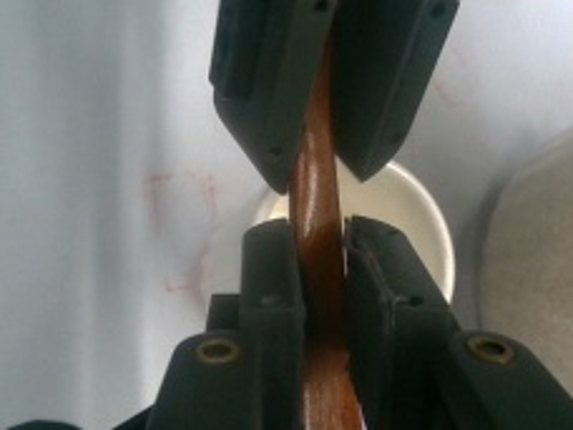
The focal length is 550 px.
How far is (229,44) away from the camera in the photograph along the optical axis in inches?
3.37

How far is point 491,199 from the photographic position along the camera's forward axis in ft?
0.870

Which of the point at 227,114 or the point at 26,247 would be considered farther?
the point at 26,247

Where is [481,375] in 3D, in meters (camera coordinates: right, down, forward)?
(0.023, 0.019, 0.064)

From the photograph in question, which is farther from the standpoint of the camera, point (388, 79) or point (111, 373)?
point (111, 373)

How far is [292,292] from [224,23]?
1.70 inches

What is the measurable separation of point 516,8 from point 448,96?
75 mm

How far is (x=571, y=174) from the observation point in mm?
200

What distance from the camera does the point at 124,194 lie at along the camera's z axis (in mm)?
203

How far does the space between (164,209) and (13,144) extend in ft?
0.190

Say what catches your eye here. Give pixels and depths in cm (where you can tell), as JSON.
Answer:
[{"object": "spoon handle", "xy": [317, 260], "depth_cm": 9.6}, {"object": "cup", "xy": [405, 227]}]

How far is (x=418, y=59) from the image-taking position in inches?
3.49

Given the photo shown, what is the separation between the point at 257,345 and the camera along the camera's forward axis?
7.2 centimetres

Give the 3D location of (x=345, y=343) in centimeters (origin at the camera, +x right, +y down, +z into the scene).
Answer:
(1.0, 2.2, 9.3)

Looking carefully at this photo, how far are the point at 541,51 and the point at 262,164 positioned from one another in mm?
247

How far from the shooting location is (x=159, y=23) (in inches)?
8.74

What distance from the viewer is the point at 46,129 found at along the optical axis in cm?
19.7

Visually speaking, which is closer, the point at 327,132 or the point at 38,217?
the point at 327,132
